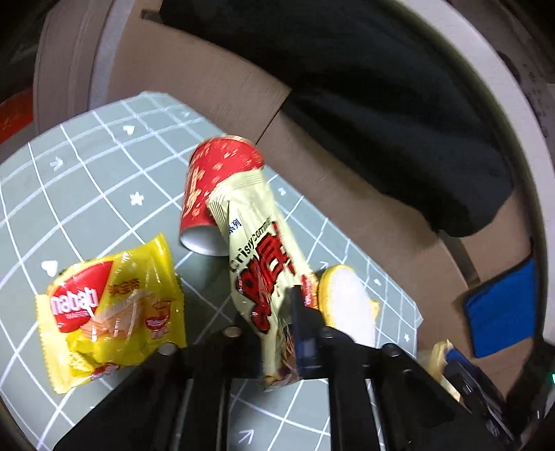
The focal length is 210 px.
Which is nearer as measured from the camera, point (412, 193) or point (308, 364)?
point (308, 364)

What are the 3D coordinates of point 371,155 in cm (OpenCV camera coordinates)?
(11.2, -8.5, 22.9)

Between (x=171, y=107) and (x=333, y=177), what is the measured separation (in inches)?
10.24

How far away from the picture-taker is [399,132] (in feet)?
0.644

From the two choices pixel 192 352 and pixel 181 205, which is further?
pixel 181 205

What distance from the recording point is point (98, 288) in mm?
87

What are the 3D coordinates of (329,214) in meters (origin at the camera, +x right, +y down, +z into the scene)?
(0.077, -0.017, 0.312)

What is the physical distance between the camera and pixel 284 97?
0.811 feet

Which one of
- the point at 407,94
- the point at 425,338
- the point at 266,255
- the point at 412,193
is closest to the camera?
the point at 266,255

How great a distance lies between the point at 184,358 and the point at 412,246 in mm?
322

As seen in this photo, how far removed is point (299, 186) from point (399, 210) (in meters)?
0.149

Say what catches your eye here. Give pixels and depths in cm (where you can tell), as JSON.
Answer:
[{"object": "grey-green checked cloth", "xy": [86, 180]}, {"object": "yellow Nabati wafer wrapper", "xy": [110, 312], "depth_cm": 8.7}, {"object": "red paper cup", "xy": [222, 160], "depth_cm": 15.7}, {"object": "cream noodle-snack packet", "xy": [263, 271], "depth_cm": 11.5}]

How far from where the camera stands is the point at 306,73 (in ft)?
0.671

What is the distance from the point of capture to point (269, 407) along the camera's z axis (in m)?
0.119

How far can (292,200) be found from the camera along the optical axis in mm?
278

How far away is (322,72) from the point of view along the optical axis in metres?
0.193

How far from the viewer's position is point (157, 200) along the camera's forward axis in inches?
6.69

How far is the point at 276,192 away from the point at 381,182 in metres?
0.135
